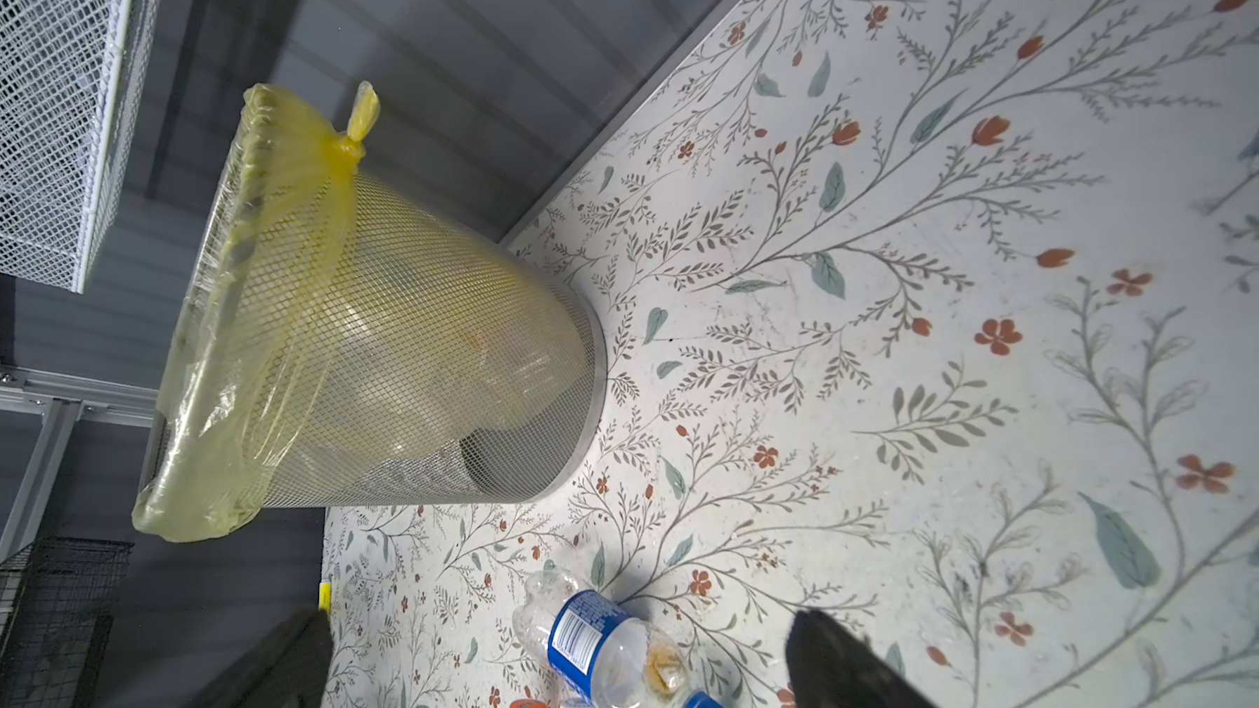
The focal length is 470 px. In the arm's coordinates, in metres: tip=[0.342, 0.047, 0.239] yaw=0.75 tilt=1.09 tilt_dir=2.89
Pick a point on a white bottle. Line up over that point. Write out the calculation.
White bottle: at (614, 654)
Where the gripper would land: (886, 601)
Gap right in the picture: about -0.138 m
Gap up in the picture: about -0.032 m
Picture right, in the arm's axes = (cos(yaw), sin(yaw)) = (cos(0.75), sin(0.75)) = (0.732, 0.682)
Picture up, in the arm's axes = (-sin(yaw), cos(yaw)) = (-0.682, 0.732)
Move = gap right * picture right + gap up * picture up = -0.138 * (0.732, 0.682) + (-0.032) * (-0.682, 0.732) = (-0.079, -0.118) m
New position = tip + move = (0.342, 0.047) + (-0.079, -0.118) = (0.263, -0.071) m
Length of the move = sqrt((-0.079)^2 + (-0.118)^2) = 0.142 m
Lined up before the move (within 0.02 m)? 0.142 >= 0.02, so no
